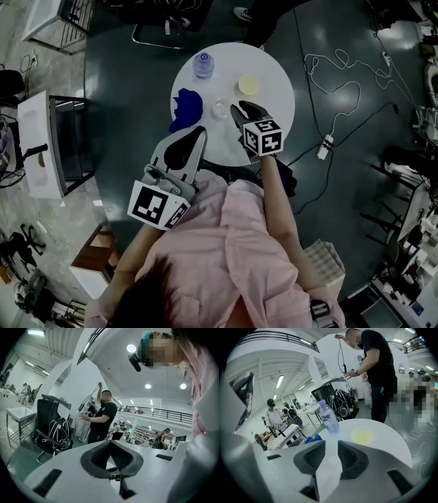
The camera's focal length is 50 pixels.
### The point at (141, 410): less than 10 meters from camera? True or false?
True

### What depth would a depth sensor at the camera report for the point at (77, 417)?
2.13 meters

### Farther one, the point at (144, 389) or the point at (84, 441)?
The point at (144, 389)

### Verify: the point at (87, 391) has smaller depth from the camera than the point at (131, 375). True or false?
True

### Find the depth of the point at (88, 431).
1.71 meters

